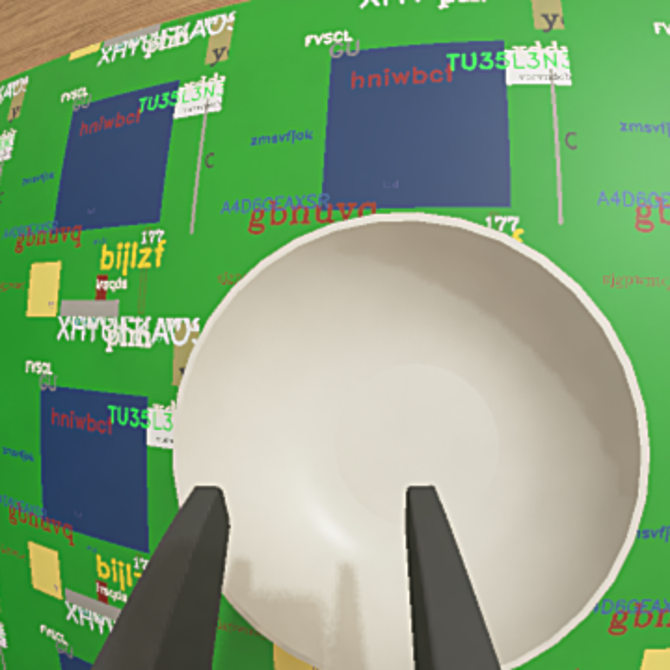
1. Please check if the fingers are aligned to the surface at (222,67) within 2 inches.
no
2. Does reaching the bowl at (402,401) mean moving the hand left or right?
It's right for the bowl at (402,401).
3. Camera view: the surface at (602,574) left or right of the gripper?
Right, no doubt.
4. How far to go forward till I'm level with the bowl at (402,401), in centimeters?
12.0 centimeters ahead.
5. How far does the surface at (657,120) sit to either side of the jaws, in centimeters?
I'd say 15.4 centimeters right.
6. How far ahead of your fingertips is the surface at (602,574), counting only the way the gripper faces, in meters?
Roughly 0.028 meters ahead of the tips.
